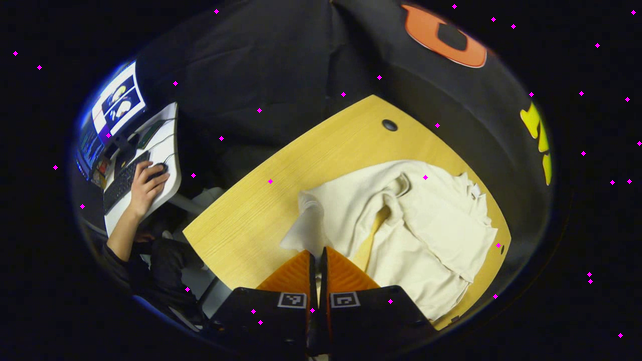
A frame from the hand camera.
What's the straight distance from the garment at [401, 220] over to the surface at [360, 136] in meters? 0.245
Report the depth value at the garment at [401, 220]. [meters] 0.272
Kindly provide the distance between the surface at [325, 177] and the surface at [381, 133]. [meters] 0.221
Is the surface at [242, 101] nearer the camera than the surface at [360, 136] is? no
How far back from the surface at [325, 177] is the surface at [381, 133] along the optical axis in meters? 0.073
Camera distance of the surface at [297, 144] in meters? 0.349
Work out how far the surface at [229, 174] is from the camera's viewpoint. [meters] 0.974
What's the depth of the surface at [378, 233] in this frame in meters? 0.266
